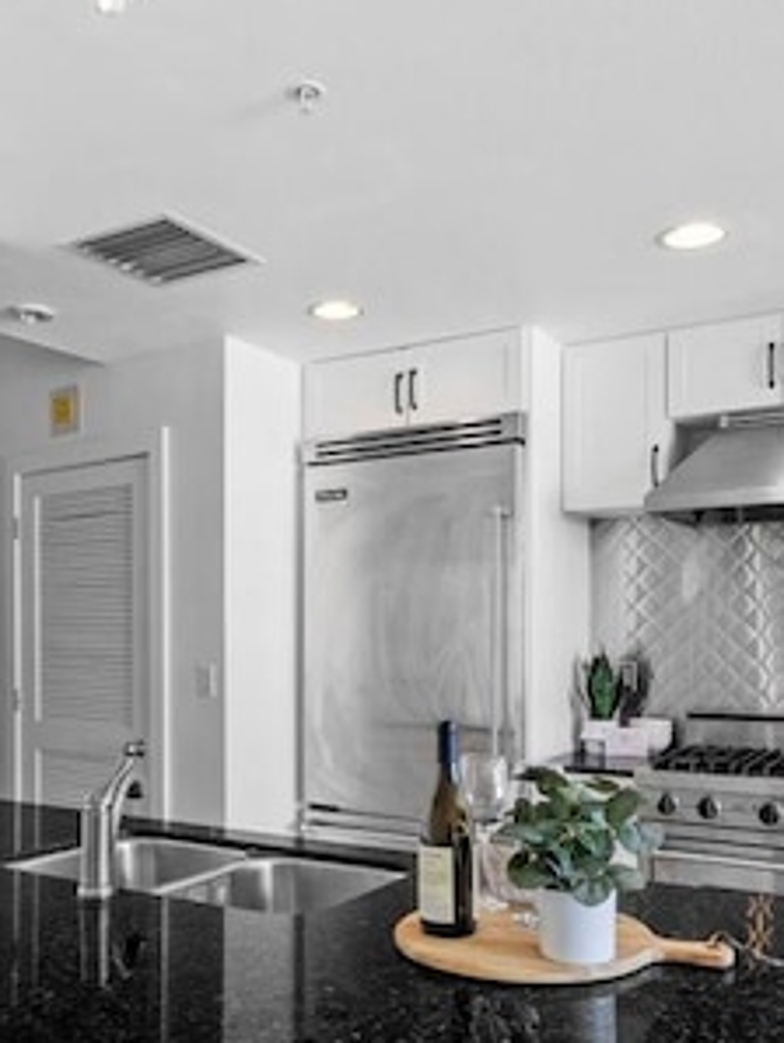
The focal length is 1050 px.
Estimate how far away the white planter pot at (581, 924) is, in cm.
133.0
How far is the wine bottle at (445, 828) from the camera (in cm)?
146.5
